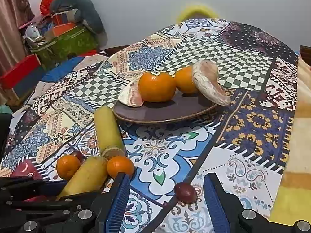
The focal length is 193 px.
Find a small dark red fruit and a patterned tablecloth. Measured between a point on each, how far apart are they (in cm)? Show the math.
Small dark red fruit: pixel (185, 191), depth ≈ 19.5 cm
Patterned tablecloth: pixel (248, 128), depth ≈ 25.0 cm
Offset in the image plane ≈ 11.7 cm
Depth offset = 25.0 - 19.5 = 5.5 cm
Straight-line distance = sqrt(offset in the image plane^2 + depth offset^2) = sqrt(11.7^2 + 5.5^2) = 12.9 cm
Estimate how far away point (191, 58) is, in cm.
45.7
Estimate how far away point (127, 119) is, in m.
0.284
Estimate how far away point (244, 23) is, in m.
1.157
